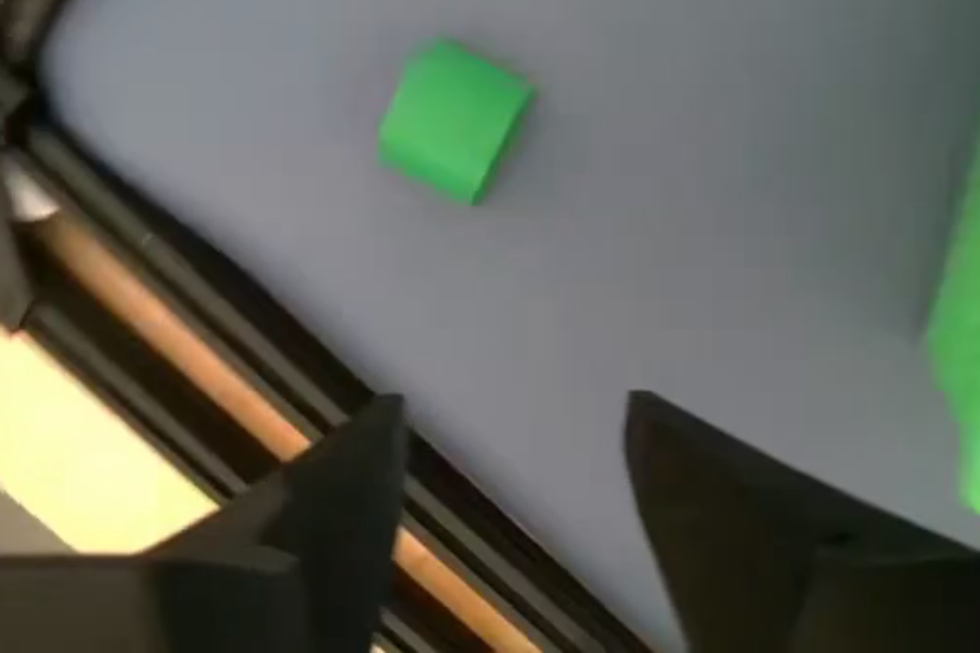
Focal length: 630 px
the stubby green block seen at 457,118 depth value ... 0.170 m.
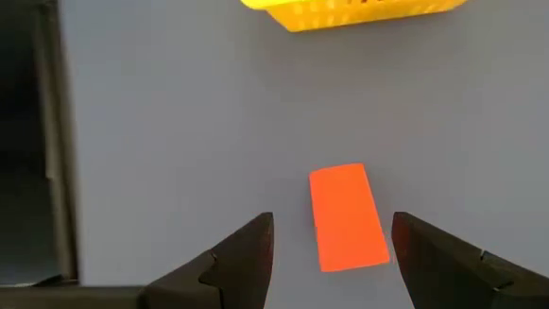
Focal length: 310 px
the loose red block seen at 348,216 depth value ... 0.138 m.
